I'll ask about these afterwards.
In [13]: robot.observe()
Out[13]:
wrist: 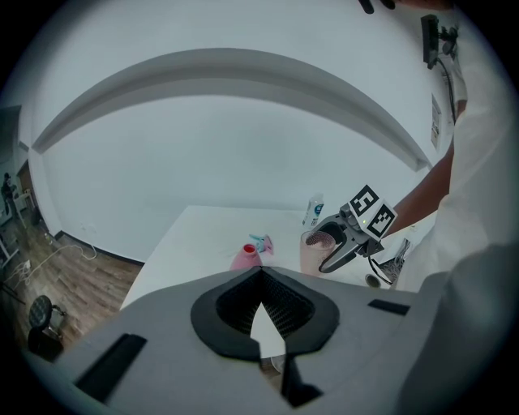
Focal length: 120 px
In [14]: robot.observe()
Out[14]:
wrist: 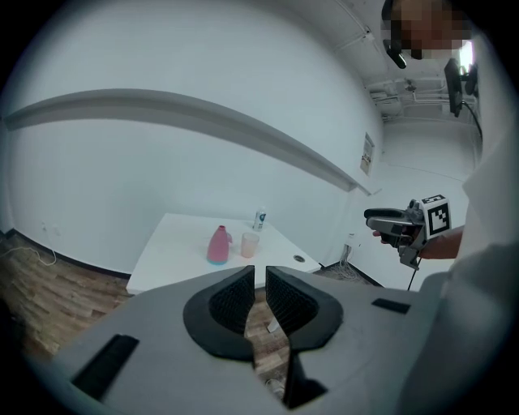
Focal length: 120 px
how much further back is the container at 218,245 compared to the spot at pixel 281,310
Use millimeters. 353 millimetres
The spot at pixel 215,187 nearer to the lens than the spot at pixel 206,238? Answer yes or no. no
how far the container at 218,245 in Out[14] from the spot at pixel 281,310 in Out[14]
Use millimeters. 397 millimetres
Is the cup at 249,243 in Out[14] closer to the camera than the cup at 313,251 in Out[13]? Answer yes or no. no
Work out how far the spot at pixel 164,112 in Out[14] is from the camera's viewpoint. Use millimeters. 546 millimetres
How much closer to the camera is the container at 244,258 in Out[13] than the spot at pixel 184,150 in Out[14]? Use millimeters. 475 millimetres
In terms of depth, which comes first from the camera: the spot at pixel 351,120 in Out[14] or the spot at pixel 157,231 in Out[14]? the spot at pixel 157,231 in Out[14]
